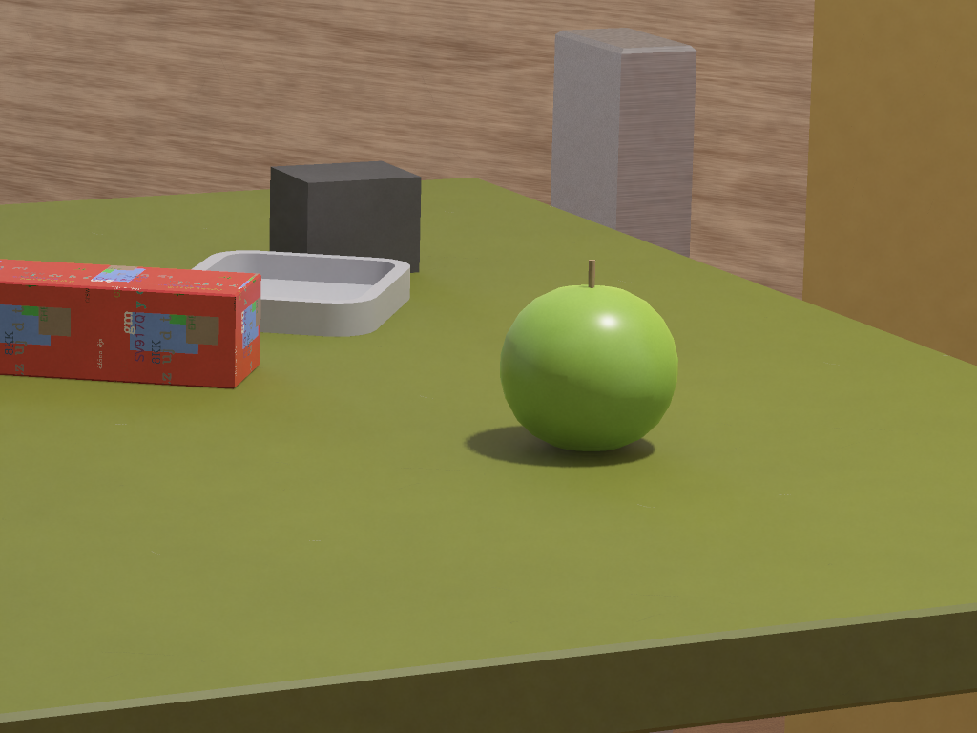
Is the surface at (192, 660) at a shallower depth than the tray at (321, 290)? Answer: yes
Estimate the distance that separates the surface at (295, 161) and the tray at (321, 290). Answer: approximately 2.79 metres
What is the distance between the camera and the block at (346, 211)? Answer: approximately 1.81 metres
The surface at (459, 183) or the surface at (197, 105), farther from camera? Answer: the surface at (197, 105)
